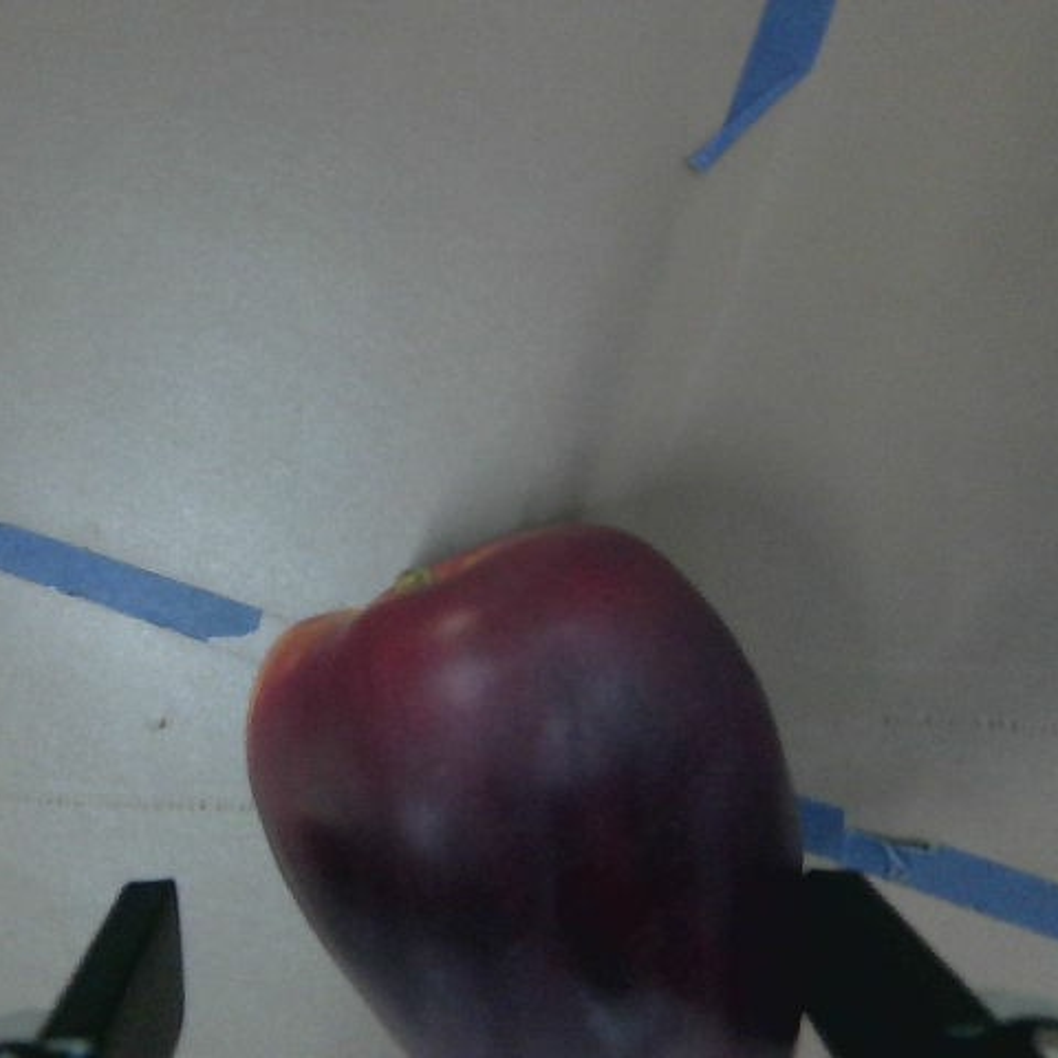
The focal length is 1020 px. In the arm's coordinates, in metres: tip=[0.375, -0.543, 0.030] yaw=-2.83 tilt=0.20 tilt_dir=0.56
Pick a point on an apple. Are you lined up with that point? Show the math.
Apple: pixel (525, 803)
Where the gripper would land: (487, 904)
Error right in the picture ≈ 0.009 m
Error up in the picture ≈ 0.032 m
Picture right, in the arm's axes = (cos(yaw), sin(yaw)) = (cos(-2.83), sin(-2.83)) = (-0.952, -0.307)
Picture up, in the arm's axes = (-sin(yaw), cos(yaw)) = (0.307, -0.952)
Move = error right * picture right + error up * picture up = 0.009 * (-0.952, -0.307) + 0.032 * (0.307, -0.952) = (0.001, -0.033) m
New position = tip + move = (0.375, -0.543) + (0.001, -0.033) = (0.376, -0.576) m
Distance to move = sqrt(0.001^2 + (-0.033)^2) = 0.033 m
Lined up (within 0.02 m)? 0.033 >= 0.02, so no
